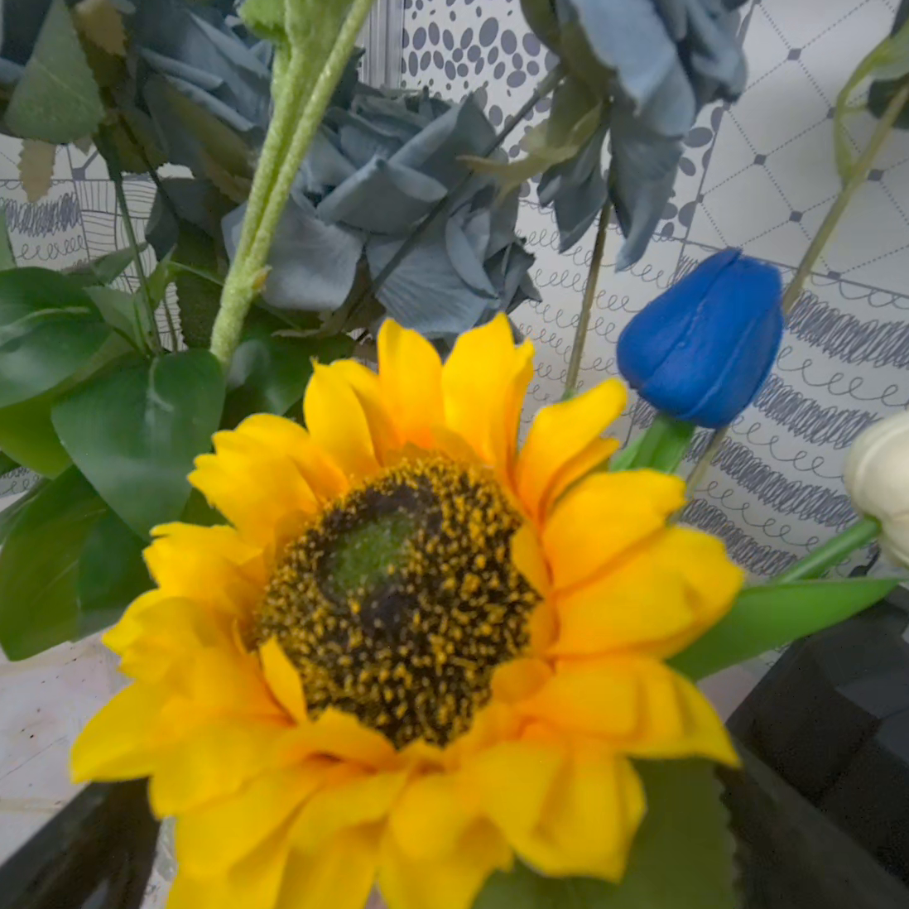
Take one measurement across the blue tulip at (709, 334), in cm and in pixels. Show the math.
Real size ≈ 3.4 cm
Edges: (666, 290), (761, 386)
Size in pixels = √((761 - 666)² + (386 - 290)²) = 135 px
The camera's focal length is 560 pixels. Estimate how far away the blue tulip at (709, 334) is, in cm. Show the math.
Distance from the camera = focal length × real size / size in pixels = 560 × 3.4 / 135 = 14.1 cm
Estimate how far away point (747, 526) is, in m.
0.437
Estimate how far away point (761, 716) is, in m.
0.247
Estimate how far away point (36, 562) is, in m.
0.143
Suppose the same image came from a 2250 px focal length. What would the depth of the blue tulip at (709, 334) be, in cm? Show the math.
Distance from the camera = focal length × real size / size in pixels = 2250 × 3.4 / 135 = 56.7 cm
